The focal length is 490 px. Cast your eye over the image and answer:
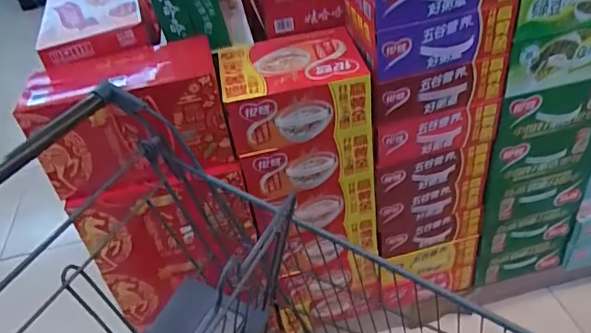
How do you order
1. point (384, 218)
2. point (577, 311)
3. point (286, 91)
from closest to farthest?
point (286, 91)
point (384, 218)
point (577, 311)

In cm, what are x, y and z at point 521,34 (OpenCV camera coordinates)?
(44.4, -25.9, 95.8)

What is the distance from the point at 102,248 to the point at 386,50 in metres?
0.684

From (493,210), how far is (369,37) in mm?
588

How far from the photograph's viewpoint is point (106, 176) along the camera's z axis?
93.3cm

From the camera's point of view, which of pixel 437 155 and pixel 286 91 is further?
pixel 437 155

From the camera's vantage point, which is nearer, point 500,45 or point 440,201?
point 500,45

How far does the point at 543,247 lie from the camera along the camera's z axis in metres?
1.358

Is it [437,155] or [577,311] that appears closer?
[437,155]

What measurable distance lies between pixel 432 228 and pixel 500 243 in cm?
22.6

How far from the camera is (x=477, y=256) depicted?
131.1 cm

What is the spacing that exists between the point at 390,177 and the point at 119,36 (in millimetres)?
626

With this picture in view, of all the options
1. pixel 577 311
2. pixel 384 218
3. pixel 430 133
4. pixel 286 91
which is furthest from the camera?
pixel 577 311

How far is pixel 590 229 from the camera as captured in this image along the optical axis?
1.340 meters

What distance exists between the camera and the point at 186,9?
96.0 centimetres

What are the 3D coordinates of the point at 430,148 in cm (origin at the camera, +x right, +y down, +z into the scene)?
(29.3, -3.8, 106.4)

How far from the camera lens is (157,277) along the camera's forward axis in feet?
3.618

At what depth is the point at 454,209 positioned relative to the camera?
120.1 cm

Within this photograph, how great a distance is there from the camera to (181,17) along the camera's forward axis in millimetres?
972

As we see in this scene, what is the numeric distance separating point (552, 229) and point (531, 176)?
0.240 m

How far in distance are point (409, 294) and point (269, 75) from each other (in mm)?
755

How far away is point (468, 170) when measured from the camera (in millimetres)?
1127

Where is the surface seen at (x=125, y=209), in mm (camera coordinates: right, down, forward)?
(-328, 82, 967)
